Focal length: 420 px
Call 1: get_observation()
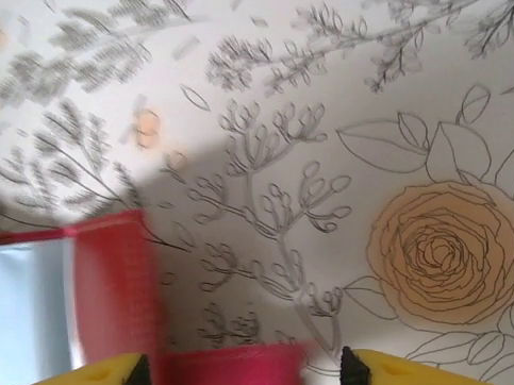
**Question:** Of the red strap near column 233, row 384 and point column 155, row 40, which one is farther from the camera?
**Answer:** I think point column 155, row 40.

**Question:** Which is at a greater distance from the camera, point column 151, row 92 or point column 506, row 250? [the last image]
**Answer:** The farther one is point column 151, row 92.

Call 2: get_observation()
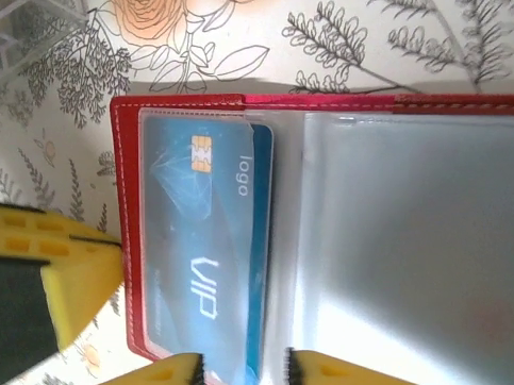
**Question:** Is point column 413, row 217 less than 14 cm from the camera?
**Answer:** Yes

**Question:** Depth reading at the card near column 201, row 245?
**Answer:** The depth is 13.4 cm.

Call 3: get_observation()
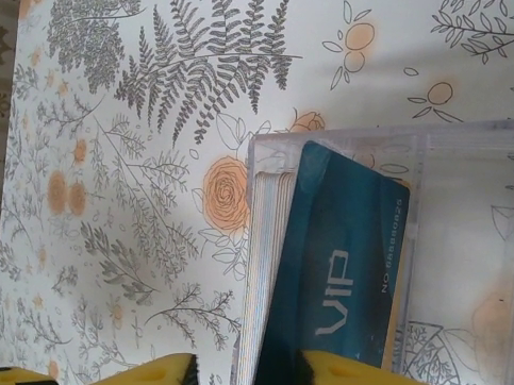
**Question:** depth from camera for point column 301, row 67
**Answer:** Looks like 19.4 cm.

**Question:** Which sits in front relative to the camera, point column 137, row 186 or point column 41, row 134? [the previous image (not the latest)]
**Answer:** Point column 137, row 186 is closer to the camera.

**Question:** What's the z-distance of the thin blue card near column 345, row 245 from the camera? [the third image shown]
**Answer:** It's roughly 11.4 cm from the lens.

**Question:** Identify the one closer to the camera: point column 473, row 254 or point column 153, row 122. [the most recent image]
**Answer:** Point column 473, row 254, by the look of it.

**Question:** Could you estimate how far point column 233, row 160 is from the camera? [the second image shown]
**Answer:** Roughly 12.2 cm from the viewpoint.

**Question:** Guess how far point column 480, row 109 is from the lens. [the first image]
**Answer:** Its depth is about 11.1 cm.

